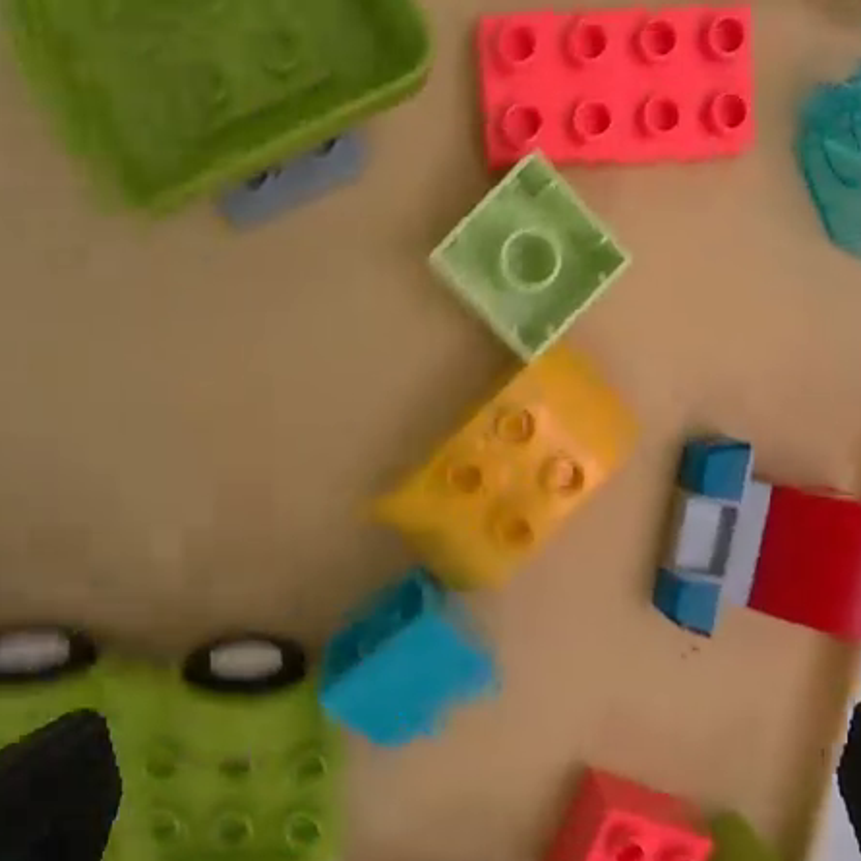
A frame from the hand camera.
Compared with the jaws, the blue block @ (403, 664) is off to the left.
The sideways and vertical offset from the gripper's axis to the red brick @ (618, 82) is 1 in right and 3 in up.
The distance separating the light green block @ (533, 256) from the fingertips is 4 in.
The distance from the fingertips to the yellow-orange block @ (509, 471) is 3 in.
